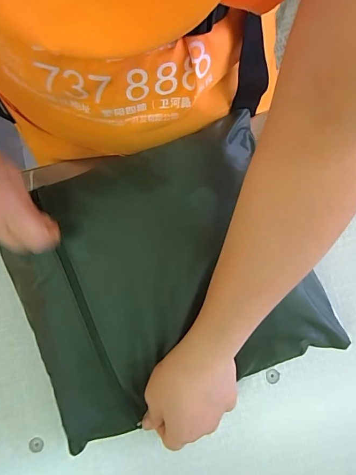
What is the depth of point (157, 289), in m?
0.31
